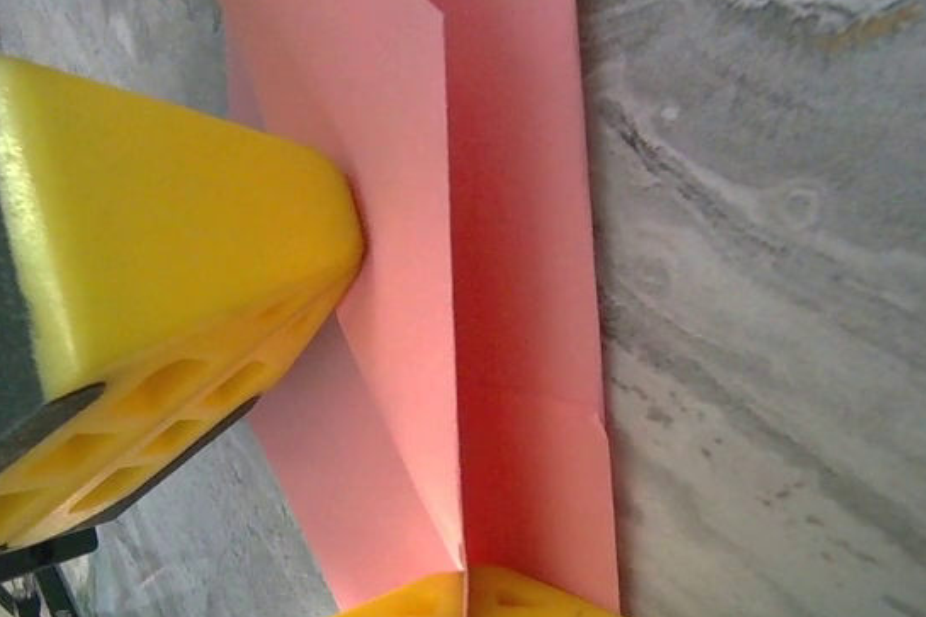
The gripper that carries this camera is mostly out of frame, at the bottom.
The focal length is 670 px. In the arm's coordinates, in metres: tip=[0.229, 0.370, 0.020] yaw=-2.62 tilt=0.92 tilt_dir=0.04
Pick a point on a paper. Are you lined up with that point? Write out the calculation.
Paper: at (420, 62)
Where the gripper would land, going straight down: (493, 591)
Offset right in the picture ≈ -0.002 m
Offset up in the picture ≈ 0.074 m
Picture right, in the arm's axes = (cos(yaw), sin(yaw)) = (cos(-2.62), sin(-2.62)) = (-0.867, -0.498)
Picture up, in the arm's axes = (-sin(yaw), cos(yaw)) = (0.498, -0.867)
Move = offset right × picture right + offset up × picture up = -0.002 × (-0.867, -0.498) + 0.074 × (0.498, -0.867) = (0.039, -0.063) m
Goal = tip + move = (0.229, 0.370) + (0.039, -0.063) = (0.268, 0.307) m
Distance to move = √(0.039² + (-0.063)²) = 0.074 m
Lined up (within 0.02 m)? 0.074 ≥ 0.02, so no
